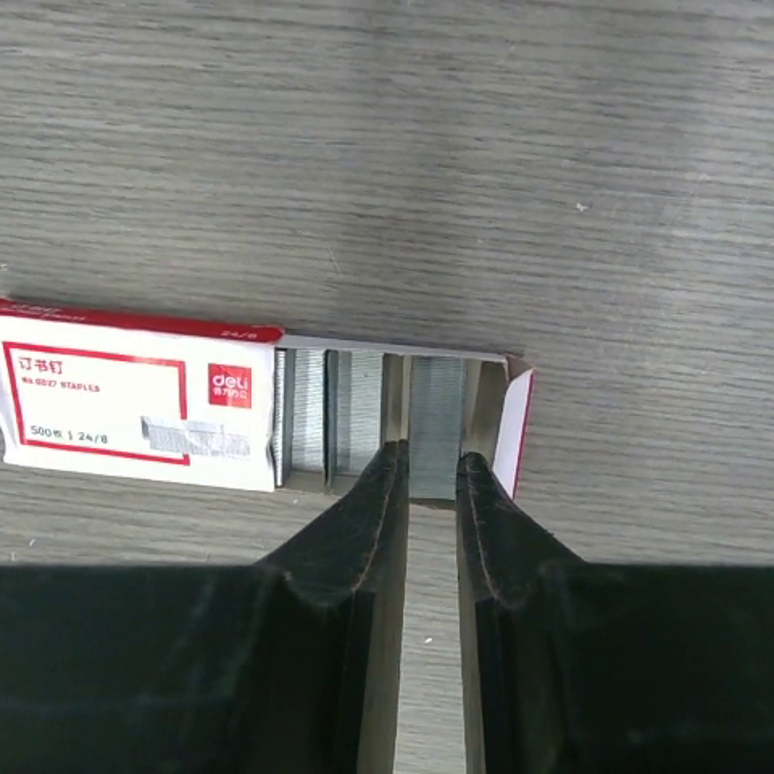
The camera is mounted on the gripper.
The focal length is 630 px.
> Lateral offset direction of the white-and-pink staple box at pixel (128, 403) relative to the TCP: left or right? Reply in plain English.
Left for the white-and-pink staple box at pixel (128, 403).
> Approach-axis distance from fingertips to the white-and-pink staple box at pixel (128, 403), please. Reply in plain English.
That'd be 0.8cm.
